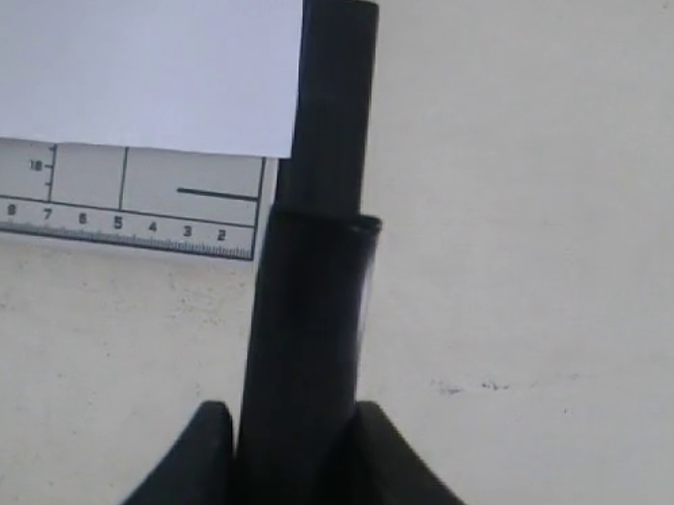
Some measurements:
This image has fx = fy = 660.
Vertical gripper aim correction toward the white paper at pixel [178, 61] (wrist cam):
up
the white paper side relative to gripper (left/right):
left
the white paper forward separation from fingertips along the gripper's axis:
4.0 in
